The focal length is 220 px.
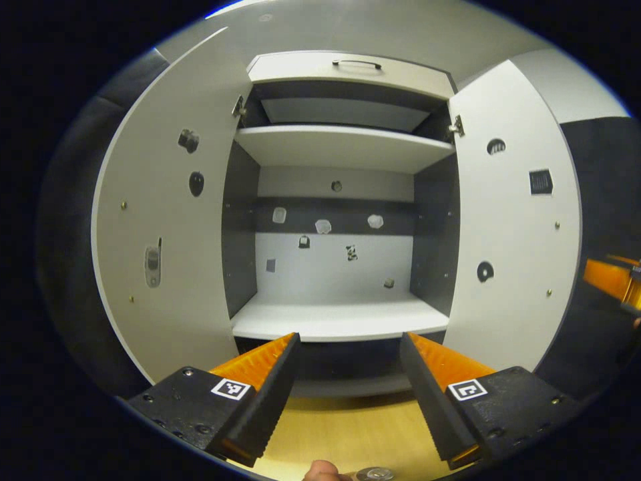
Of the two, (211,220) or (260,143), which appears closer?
(211,220)

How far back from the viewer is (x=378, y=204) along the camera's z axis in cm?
61.7

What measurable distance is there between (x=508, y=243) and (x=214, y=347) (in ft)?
1.618

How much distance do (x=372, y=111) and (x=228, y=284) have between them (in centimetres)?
62.4

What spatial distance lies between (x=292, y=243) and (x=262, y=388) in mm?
566

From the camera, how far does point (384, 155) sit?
484mm

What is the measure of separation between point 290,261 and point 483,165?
56.4 centimetres

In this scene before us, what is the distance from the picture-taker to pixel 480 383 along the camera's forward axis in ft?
0.164

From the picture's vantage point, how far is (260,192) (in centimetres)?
63.2

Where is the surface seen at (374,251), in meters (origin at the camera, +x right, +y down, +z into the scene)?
(0.162, 0.037, 0.620)

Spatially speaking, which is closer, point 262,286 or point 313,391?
point 313,391

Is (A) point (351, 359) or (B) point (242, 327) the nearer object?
(B) point (242, 327)

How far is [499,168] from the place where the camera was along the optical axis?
0.764 ft

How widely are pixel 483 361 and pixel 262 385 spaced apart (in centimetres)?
34.8

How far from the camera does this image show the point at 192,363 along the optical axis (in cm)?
20.0

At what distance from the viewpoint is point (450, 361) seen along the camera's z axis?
0.083 metres

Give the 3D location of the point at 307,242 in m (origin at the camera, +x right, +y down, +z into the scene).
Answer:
(-0.039, 0.006, 0.629)

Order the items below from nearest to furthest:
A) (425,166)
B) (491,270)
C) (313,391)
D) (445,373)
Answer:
(445,373), (491,270), (313,391), (425,166)

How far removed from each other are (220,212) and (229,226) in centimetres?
8.8

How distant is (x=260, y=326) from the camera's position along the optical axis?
392 mm

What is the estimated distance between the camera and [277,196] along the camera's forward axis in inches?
24.82

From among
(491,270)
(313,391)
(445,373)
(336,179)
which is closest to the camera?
(445,373)

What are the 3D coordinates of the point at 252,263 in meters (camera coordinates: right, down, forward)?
(-0.201, 0.074, 0.597)
